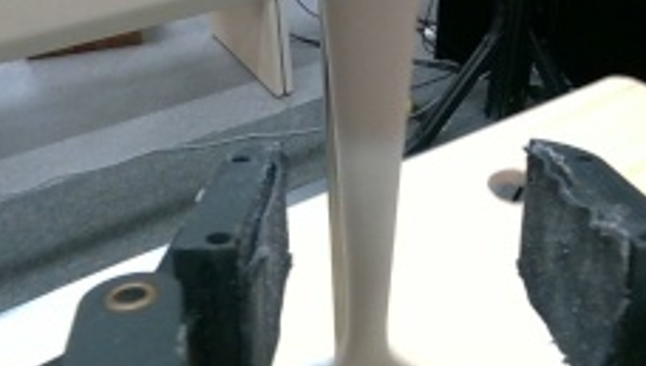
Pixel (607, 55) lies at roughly 1279 mm from the camera.
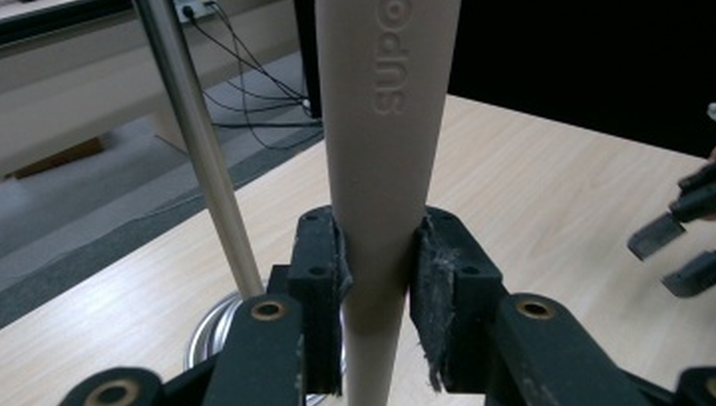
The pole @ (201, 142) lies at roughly 225 mm from the camera.
